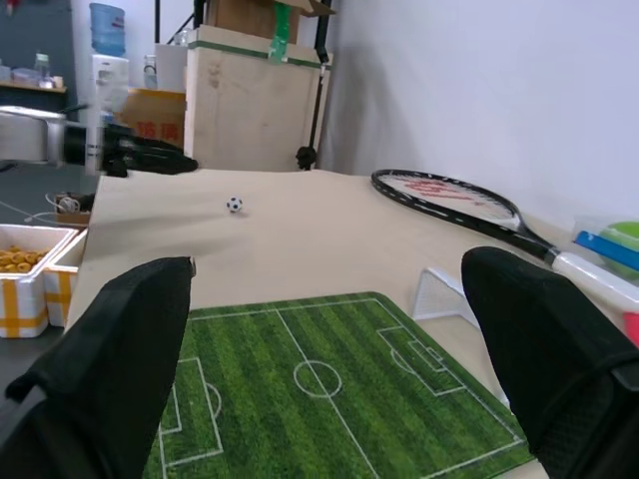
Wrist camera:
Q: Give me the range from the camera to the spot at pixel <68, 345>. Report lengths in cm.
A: 6.1 centimeters
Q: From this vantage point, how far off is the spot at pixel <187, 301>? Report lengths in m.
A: 0.093 meters
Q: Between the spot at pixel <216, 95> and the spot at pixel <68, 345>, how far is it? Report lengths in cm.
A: 114.0 centimeters
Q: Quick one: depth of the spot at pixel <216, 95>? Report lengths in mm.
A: 1094 millimeters
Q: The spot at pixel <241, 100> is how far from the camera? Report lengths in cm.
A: 112.7 centimeters
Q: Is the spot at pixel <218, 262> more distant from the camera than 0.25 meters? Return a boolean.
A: true
